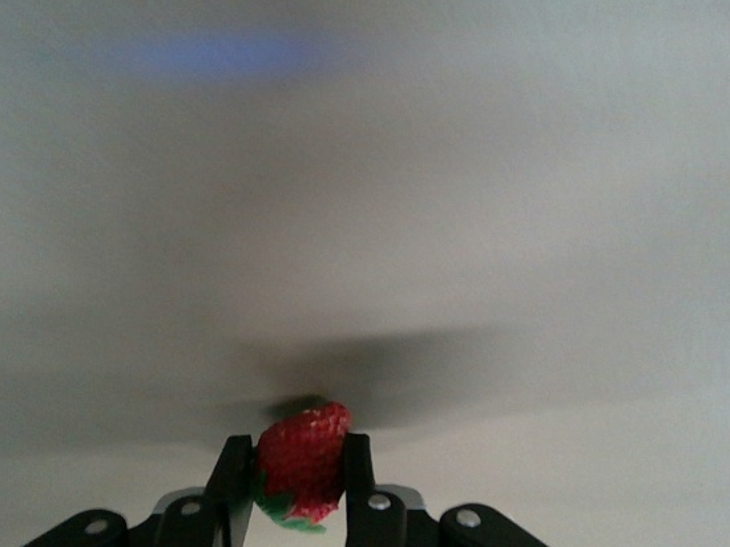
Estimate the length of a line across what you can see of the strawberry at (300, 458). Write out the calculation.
Actual size ≈ 3.4 cm
Endpoints: (293, 527), (305, 411)
Size in the image = √((305 - 293)² + (527 - 411)²) = 117 px
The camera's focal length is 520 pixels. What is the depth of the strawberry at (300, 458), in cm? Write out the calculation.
Depth = focal length × actual size / size in the image = 520 × 3.4 / 117 = 15.1 cm
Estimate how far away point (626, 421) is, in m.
0.176
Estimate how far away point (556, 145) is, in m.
0.121
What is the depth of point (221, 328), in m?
0.146
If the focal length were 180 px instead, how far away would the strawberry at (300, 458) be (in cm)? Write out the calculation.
Depth = focal length × actual size / size in the image = 180 × 3.4 / 117 = 5.2 cm
